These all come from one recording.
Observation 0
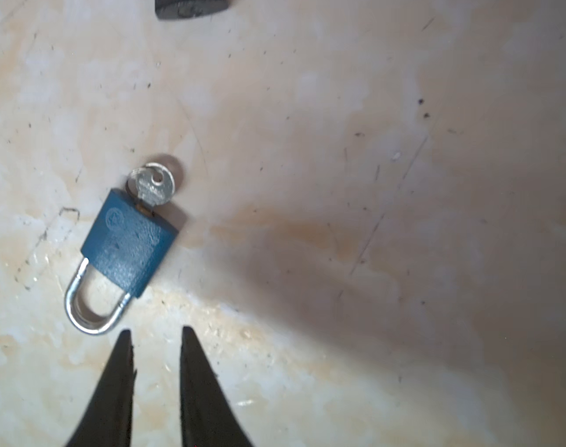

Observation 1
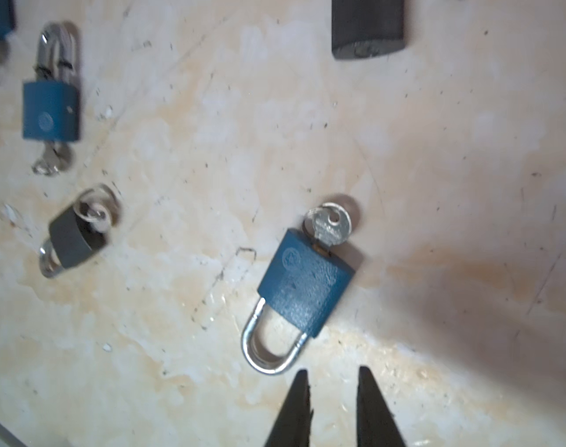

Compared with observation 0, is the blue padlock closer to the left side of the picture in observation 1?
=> no
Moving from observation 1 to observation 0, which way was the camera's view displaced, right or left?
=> right
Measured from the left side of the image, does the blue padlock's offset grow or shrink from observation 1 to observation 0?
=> shrink
